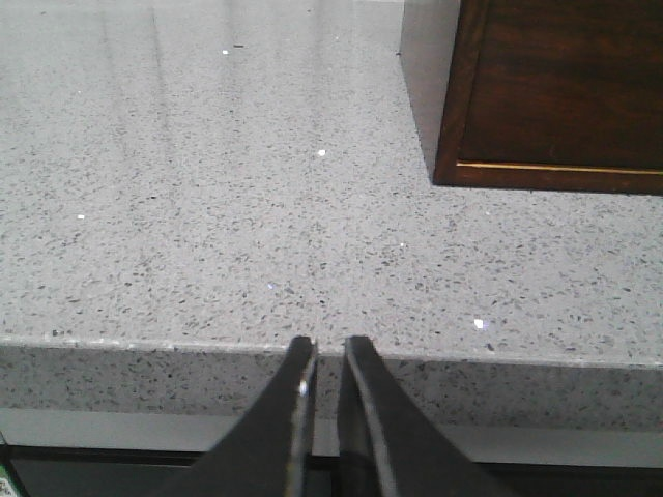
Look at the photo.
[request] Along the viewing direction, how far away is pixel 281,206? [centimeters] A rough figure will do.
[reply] Close to 26 cm.
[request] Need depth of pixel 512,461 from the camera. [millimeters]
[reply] Pixel 512,461 sits about 196 mm away.
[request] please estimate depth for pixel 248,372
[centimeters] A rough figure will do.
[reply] The camera is 18 cm from pixel 248,372.
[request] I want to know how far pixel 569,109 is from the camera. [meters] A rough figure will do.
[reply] The depth is 0.25 m.
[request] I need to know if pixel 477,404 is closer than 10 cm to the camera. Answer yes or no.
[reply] No
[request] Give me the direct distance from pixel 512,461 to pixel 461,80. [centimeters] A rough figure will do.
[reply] 17 cm or so.
